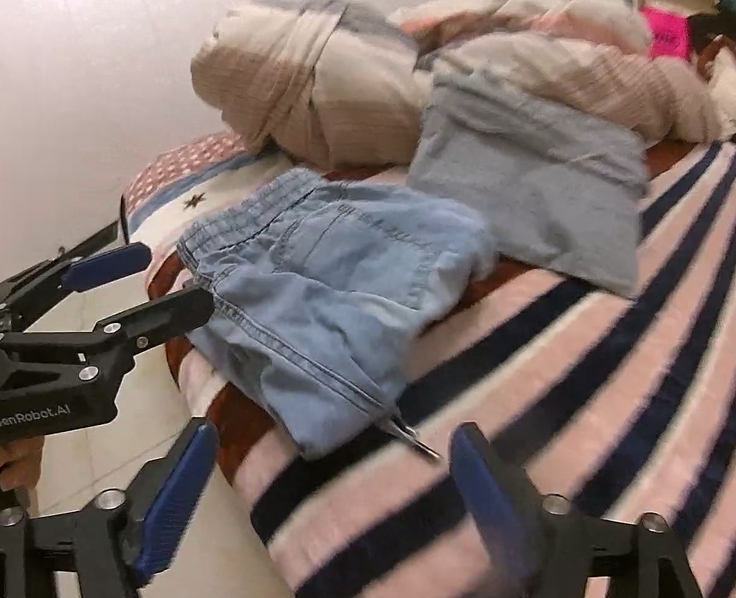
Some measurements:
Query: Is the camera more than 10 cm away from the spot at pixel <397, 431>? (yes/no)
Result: Yes.
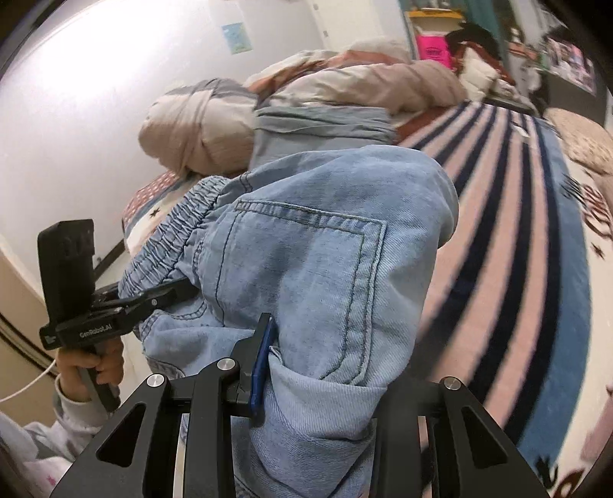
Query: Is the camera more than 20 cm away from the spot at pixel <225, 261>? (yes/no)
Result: No.
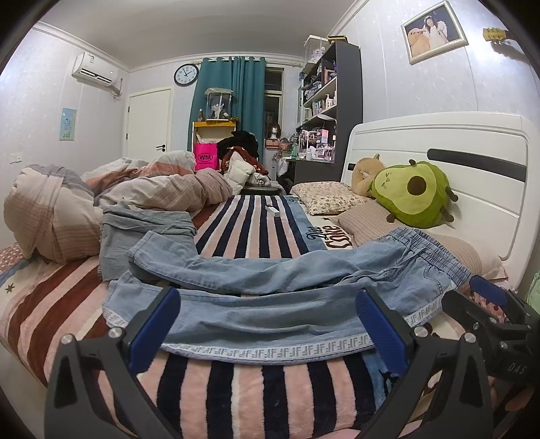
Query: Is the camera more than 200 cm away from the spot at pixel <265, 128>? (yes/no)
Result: Yes.
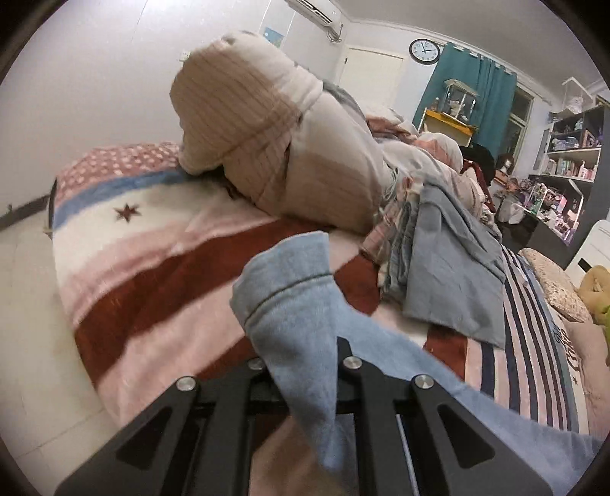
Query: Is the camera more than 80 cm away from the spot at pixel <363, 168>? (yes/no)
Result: No.
